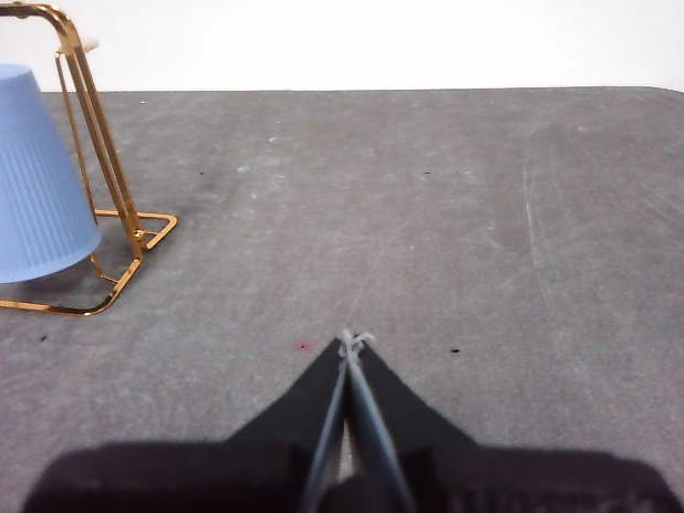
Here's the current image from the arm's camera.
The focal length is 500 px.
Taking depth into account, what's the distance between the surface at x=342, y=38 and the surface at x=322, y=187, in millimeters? 326
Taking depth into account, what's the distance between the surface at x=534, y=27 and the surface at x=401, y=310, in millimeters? 530
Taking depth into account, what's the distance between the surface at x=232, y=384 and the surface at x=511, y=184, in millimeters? 316
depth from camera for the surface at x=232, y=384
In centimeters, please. 27.5
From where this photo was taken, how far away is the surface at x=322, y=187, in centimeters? 46.5
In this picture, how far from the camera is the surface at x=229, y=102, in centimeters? 68.0
